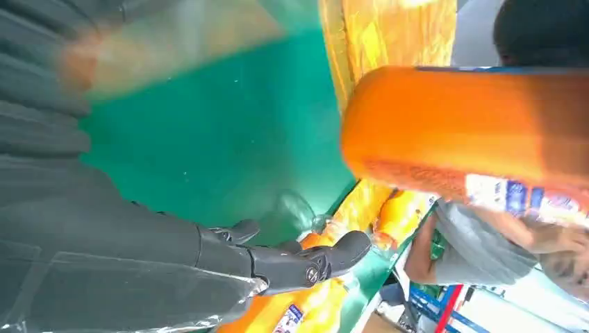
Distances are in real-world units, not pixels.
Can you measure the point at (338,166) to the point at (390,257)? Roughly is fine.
~17 in
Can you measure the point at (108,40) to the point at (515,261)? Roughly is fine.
~36 in
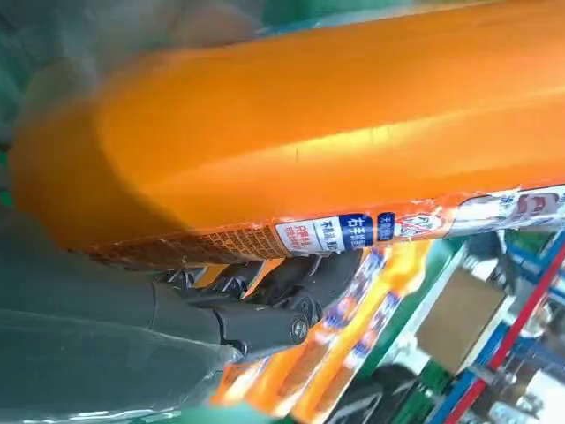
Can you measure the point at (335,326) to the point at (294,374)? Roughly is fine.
~2 in
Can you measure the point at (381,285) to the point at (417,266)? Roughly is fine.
~2 in
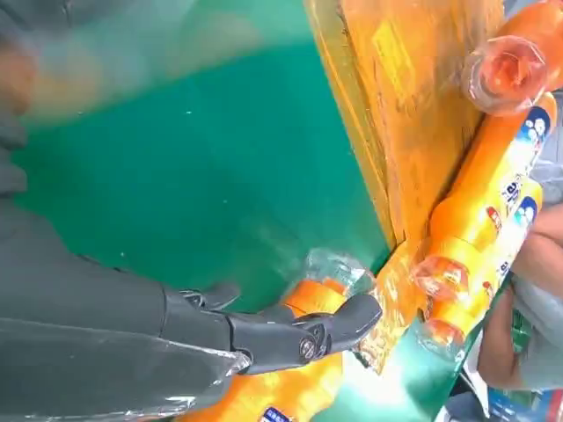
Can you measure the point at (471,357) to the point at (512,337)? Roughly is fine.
~4 in
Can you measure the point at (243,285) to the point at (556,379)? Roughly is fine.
~31 in
